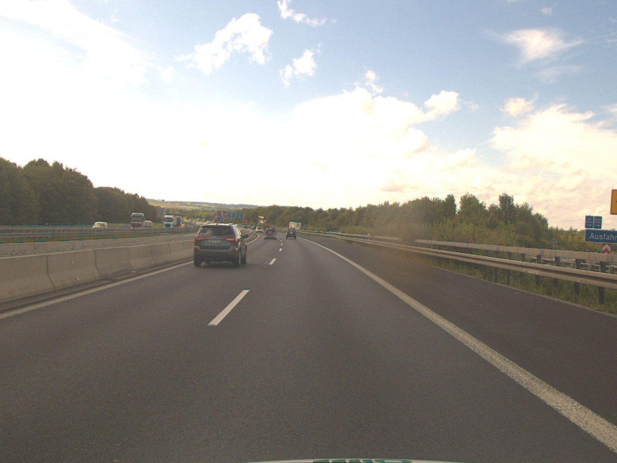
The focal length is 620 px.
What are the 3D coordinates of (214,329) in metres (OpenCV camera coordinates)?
(-1.45, 1.46, 9.76)

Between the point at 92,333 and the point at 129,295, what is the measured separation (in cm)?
536

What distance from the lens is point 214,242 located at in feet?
76.5

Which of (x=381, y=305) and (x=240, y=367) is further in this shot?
(x=381, y=305)

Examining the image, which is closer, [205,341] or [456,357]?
[456,357]

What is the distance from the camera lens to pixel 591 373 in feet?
22.4

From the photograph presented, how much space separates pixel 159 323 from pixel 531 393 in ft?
21.2

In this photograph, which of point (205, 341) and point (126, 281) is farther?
point (126, 281)

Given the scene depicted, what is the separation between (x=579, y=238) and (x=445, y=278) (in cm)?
3049

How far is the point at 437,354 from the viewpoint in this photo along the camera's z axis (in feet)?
25.5

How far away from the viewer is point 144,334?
9.16 meters

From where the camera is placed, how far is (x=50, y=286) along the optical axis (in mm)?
15009

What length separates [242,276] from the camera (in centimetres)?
2064

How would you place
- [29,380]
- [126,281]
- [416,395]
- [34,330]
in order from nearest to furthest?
[416,395] → [29,380] → [34,330] → [126,281]

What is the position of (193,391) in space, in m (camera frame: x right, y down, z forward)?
(-1.10, 1.46, 6.04)

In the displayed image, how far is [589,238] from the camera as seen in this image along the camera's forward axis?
152ft

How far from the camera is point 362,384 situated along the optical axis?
6370 mm

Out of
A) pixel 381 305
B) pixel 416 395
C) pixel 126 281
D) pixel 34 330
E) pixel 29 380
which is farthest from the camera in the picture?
pixel 126 281

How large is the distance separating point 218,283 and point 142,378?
1173 centimetres

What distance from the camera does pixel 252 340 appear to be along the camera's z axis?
8822 millimetres

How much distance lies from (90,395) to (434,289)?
1193cm

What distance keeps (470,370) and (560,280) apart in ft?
38.7

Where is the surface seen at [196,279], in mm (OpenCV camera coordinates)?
(-3444, 1393, 19286)
